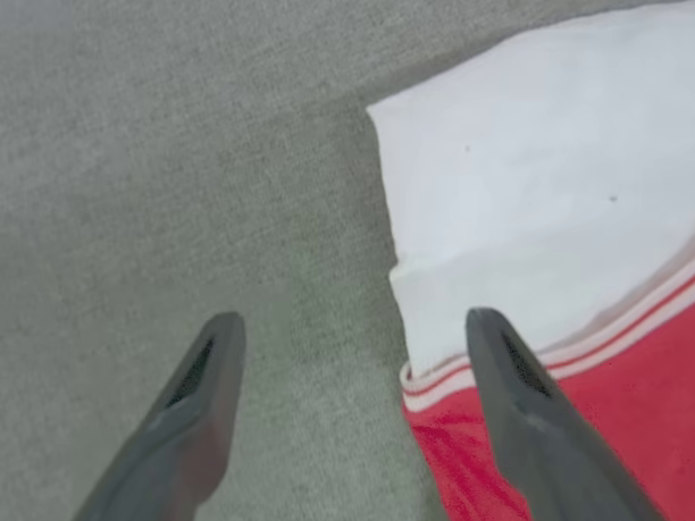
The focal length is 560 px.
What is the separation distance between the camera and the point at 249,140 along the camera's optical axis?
20.9 cm

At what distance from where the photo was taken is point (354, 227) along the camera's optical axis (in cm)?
20.0

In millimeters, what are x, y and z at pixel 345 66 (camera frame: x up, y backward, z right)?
(74, -206, -1)

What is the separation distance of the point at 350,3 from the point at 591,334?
0.488 feet

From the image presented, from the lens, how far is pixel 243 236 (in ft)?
0.674

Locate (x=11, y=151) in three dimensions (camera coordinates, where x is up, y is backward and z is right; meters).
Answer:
(0.044, -0.222, -0.135)

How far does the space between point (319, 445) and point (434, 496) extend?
1.68 inches

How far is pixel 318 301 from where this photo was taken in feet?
0.655

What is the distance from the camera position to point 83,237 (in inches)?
8.45

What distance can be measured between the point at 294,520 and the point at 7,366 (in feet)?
0.409

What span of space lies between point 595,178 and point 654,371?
0.211 feet

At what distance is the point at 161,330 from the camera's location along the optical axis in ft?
0.677

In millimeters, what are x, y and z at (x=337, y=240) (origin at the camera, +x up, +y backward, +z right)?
(8, -201, -4)

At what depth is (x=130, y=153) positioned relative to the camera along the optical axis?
21.5 cm

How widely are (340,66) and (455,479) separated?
15.0 centimetres

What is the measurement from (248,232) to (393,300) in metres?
0.059

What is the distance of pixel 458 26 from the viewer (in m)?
0.203

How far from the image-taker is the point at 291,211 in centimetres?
20.4
